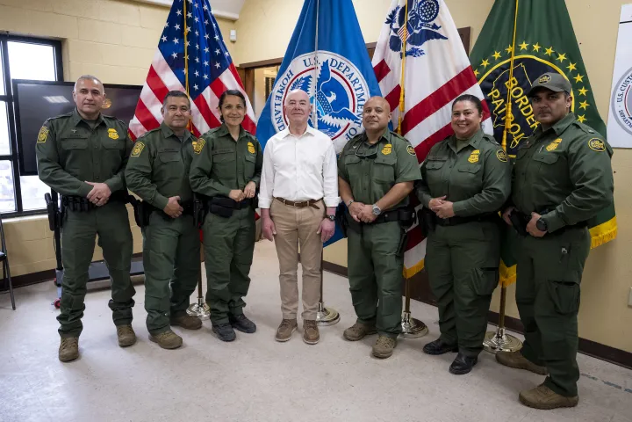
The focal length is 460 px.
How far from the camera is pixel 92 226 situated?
9.32 feet

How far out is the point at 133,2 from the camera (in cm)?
463

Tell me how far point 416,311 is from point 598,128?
1866 millimetres

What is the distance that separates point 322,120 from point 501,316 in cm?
182

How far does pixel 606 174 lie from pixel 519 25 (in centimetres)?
114

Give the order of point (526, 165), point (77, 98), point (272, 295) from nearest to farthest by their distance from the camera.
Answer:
1. point (526, 165)
2. point (77, 98)
3. point (272, 295)

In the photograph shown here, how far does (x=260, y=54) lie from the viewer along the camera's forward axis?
209 inches

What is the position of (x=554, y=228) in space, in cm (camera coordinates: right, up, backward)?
(114, -8, -219)

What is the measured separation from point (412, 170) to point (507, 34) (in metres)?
1.02

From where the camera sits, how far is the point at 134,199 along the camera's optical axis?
119 inches

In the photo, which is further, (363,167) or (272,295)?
(272,295)

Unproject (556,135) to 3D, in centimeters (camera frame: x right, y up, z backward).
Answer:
(120, 38, -229)

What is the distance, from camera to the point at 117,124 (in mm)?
3008

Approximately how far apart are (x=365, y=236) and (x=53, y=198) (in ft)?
6.80

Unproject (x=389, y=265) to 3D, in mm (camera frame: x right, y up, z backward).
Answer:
(456, -341, -2846)

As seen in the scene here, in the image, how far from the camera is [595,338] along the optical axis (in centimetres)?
294

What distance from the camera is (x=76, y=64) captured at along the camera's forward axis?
4.33m

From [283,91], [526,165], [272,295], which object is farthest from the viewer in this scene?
[272,295]

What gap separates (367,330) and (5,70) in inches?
151

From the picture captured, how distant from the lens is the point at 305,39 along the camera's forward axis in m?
3.29

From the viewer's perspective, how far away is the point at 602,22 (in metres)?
2.73

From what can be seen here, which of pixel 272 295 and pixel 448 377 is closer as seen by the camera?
pixel 448 377

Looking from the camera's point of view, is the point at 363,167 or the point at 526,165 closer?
the point at 526,165
